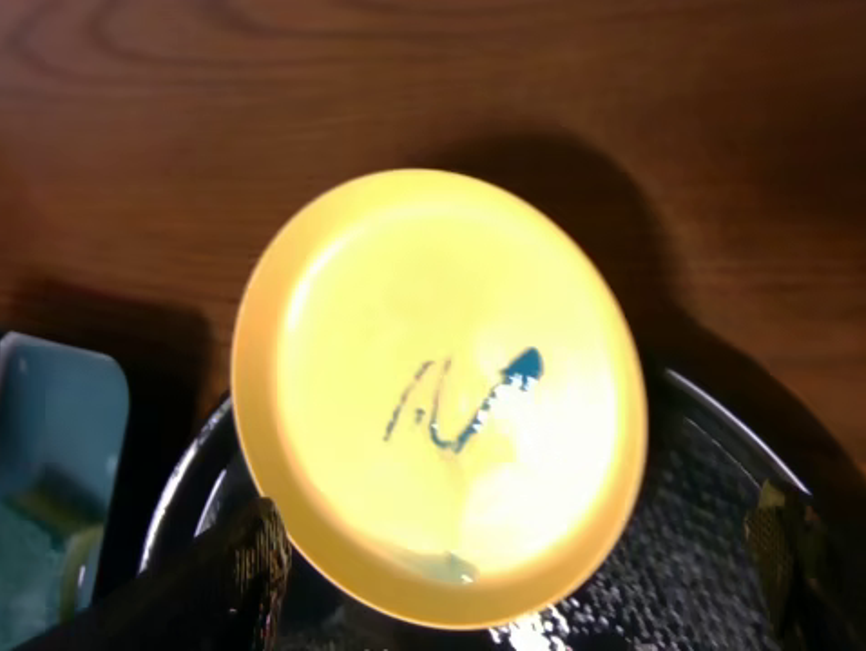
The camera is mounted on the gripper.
Say someone nudges the black tray at <673, 597> straight away from the middle of the picture. Would it slide left or right? -> Right.
Would turning the camera left swing it away from or toward the black tray at <673, 597>? -> Away from.
